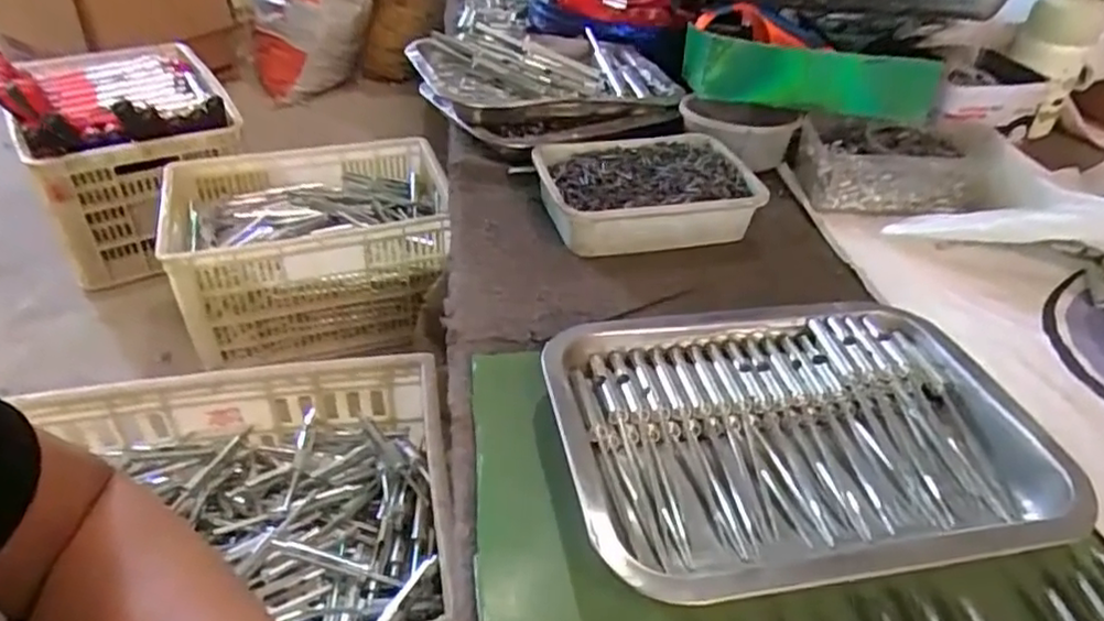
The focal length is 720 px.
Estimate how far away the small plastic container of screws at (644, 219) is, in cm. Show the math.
Endpoints: (544, 206), (767, 187)
Physical size ≈ 19.0 cm
Size in the image = sqrt((767 - 544)^2 + (206 - 187)^2) = 224 px
Depth = focal length * physical size / size in the image = 720 * 19.0 / 224 = 61.1 cm
